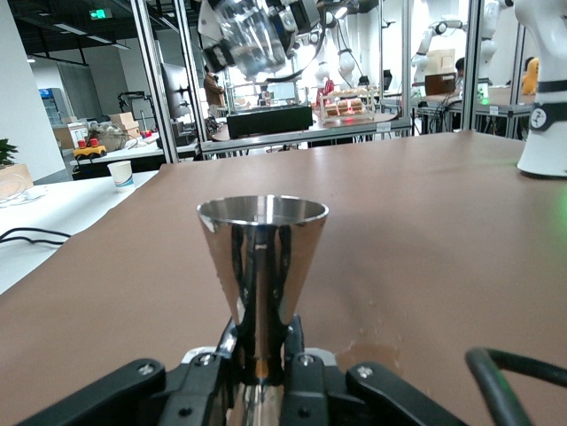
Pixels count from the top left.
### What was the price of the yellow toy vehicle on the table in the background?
The photo cannot show that.

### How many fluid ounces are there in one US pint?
There are 16 US fluid ounces in one US pint.

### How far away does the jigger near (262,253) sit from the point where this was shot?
~0.100 m

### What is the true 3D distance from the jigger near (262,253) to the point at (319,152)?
~1.173 m

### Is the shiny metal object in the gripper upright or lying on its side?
It is upright.

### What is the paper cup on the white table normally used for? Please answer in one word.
Drinking

